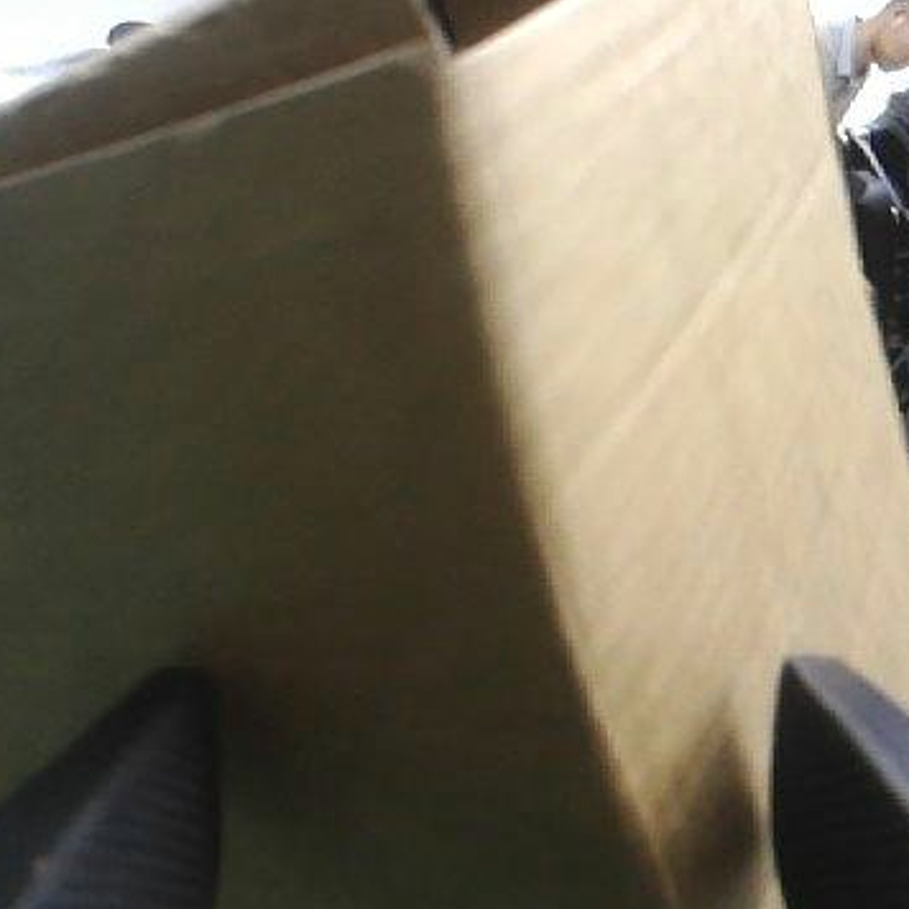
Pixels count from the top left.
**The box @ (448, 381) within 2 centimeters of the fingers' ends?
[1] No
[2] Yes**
1

